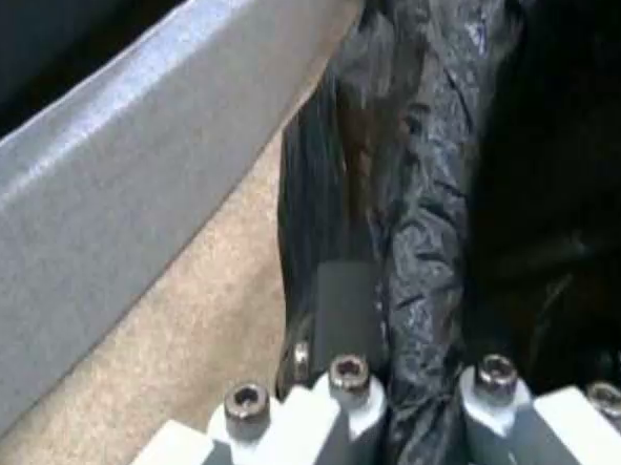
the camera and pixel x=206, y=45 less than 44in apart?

Yes

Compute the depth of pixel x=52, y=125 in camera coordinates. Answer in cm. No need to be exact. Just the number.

44

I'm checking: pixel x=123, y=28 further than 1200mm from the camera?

No

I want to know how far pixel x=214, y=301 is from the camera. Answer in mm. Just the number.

571

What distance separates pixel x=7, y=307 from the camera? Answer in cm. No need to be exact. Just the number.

44

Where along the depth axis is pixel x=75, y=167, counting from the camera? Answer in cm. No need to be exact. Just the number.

45

